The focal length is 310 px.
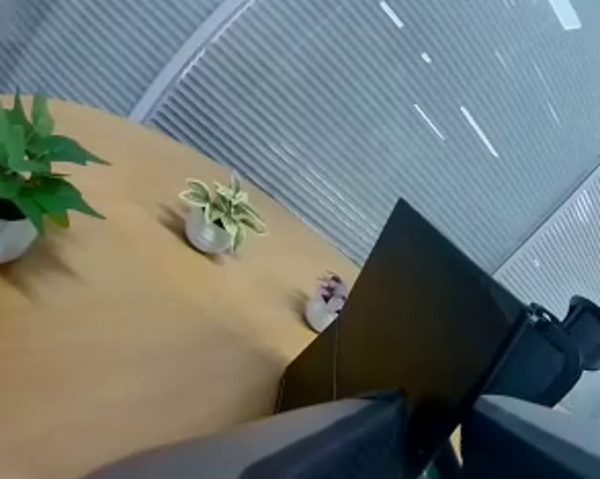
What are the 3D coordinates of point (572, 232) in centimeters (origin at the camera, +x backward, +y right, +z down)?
(-80.1, 95.1, -3.7)

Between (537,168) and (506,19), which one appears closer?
(506,19)

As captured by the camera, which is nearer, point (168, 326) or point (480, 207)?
point (168, 326)

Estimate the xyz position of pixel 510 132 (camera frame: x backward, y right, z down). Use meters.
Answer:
(-0.711, 0.576, -0.329)

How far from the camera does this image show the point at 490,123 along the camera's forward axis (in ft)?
2.321

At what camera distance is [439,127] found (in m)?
0.727

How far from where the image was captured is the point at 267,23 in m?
0.662

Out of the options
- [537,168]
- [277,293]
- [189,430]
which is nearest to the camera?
[189,430]

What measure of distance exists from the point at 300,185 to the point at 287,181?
32 mm

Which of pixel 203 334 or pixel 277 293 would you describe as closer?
pixel 203 334

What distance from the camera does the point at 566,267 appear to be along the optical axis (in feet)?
2.813

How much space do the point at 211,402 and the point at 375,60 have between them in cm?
74.5

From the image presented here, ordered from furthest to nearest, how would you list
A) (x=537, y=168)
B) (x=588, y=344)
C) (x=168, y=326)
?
(x=537, y=168) → (x=588, y=344) → (x=168, y=326)

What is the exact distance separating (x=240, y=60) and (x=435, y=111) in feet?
1.603

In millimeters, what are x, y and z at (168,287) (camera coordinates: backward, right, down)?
(-306, -125, 44)

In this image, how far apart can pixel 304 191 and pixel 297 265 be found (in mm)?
296

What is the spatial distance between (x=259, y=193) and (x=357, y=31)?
44.2 centimetres

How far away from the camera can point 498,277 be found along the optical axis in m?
0.875

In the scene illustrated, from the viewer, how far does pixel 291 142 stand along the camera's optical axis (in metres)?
0.763

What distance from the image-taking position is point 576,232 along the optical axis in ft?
2.624

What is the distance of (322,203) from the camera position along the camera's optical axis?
2.677 ft

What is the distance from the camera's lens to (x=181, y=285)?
32.0 cm

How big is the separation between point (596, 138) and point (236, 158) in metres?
1.136
